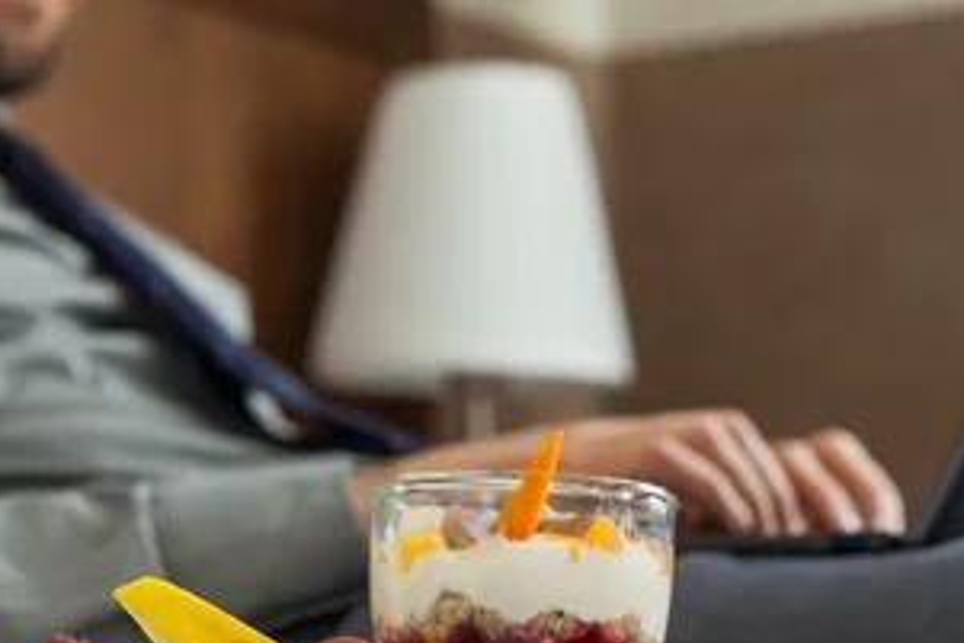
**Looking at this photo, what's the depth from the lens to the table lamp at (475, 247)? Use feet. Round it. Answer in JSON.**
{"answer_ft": 9}

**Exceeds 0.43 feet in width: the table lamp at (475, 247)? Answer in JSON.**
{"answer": true}

